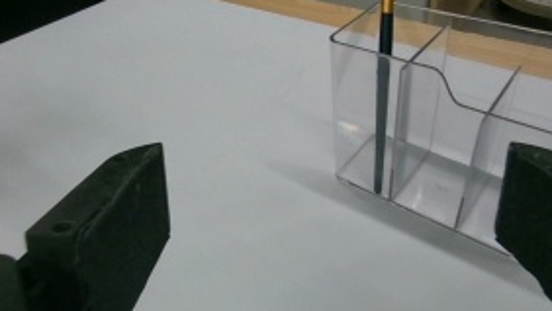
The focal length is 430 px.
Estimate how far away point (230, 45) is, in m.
0.444
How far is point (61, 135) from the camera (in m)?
0.344
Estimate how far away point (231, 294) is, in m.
0.222
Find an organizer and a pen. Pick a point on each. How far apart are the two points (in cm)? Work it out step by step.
Organizer: at (455, 122), depth ≈ 19.8 cm
Pen: at (386, 16), depth ≈ 24.0 cm
Difference in the image plane ≈ 6.6 cm
Depth difference = 24.0 - 19.8 = 4.2 cm
Total distance = √(difference in the image plane² + depth difference²) = √(6.6² + 4.2²) = 7.8 cm
